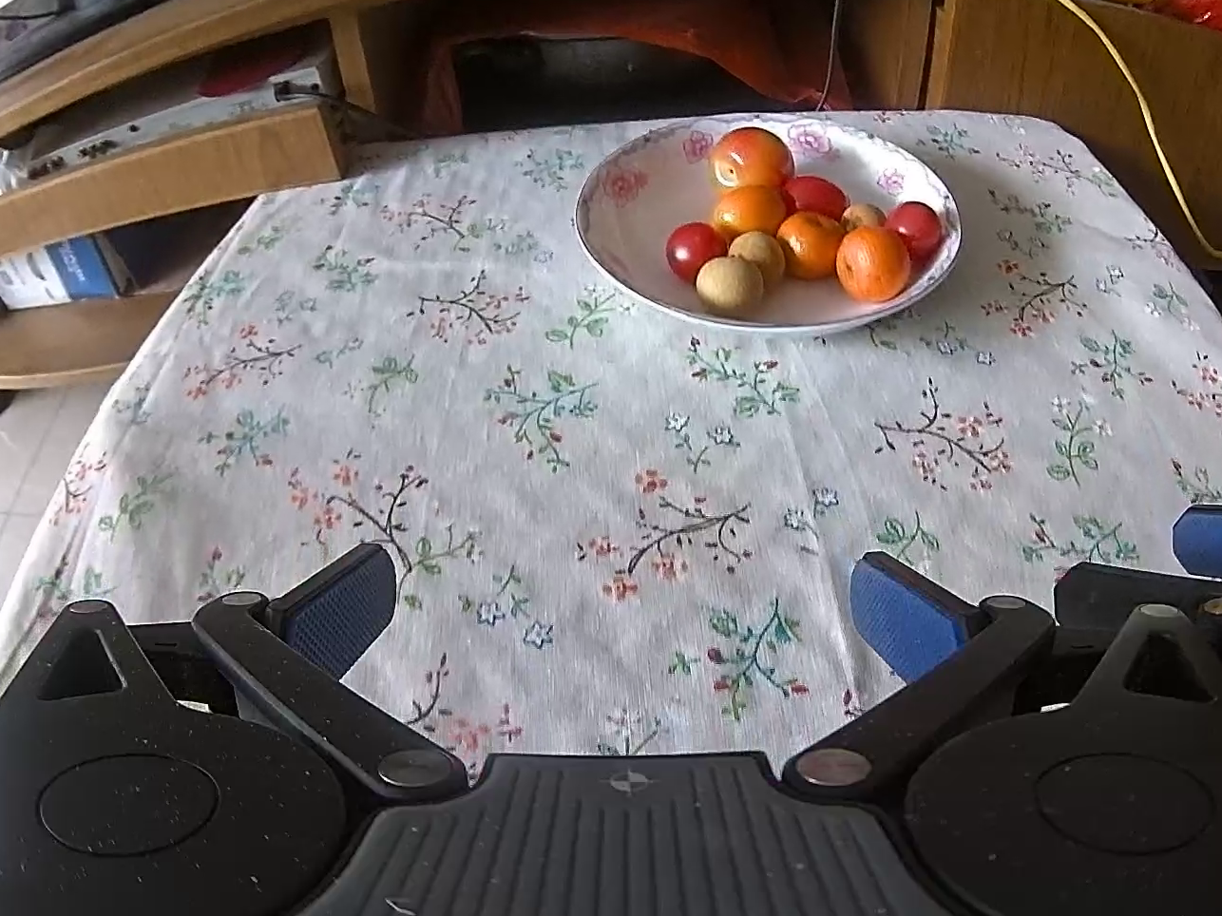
Operator: Would the fruits be on the right or left hand side of a person facing the camera head-on?
Robot: left
Operator: Should the camera pan left to bring the fruits to the centre of the shot?
Robot: no
